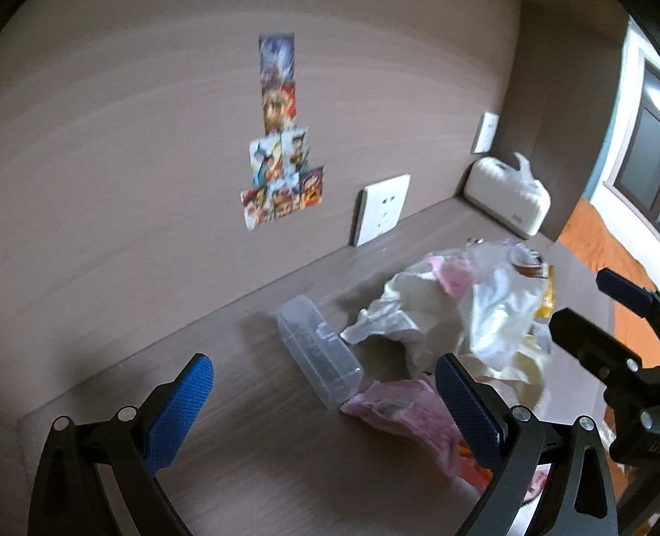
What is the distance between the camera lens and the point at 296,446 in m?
0.180

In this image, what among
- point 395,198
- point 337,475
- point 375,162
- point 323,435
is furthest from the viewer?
point 395,198

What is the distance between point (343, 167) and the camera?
0.860 feet

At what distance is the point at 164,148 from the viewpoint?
141mm

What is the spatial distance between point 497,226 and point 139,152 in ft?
1.771

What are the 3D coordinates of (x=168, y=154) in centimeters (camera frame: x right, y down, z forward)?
(-10.5, -7.7, 14.5)

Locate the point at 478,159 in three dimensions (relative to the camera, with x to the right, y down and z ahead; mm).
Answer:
(305, -226, 469)

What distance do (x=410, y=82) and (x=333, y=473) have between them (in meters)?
0.376

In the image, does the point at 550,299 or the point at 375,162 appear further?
the point at 375,162

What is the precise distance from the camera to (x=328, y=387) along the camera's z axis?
0.586 ft

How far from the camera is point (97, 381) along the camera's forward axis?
18.3 centimetres

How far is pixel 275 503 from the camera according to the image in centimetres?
14.2

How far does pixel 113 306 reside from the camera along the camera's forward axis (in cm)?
17.4

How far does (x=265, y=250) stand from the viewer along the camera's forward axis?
0.264 m

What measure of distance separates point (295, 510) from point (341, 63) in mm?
352

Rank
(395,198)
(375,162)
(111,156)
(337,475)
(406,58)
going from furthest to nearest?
1. (395,198)
2. (375,162)
3. (406,58)
4. (337,475)
5. (111,156)

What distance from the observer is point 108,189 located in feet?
0.417

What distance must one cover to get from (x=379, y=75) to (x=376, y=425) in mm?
305

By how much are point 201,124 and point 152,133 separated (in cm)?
3.4

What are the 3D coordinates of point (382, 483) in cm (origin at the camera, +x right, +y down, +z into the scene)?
(4.3, 16.6, 16.0)

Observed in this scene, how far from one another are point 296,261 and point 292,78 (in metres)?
0.194

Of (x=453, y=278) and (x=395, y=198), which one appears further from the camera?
(x=395, y=198)

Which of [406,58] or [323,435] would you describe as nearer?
[323,435]
